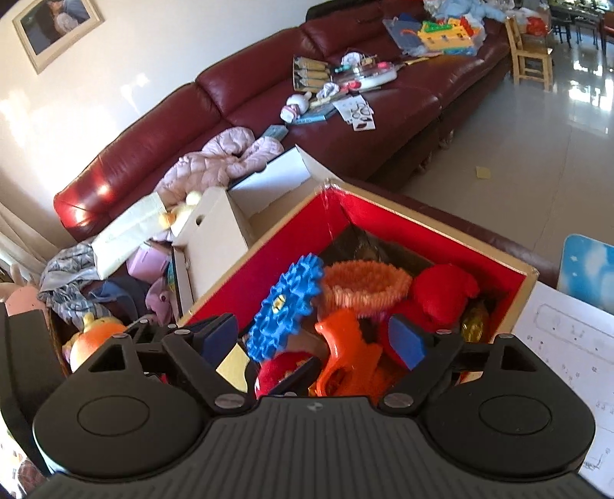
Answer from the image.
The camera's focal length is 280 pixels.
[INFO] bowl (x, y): not visible
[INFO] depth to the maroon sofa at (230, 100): 1.260 metres
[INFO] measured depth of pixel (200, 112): 1.205 metres
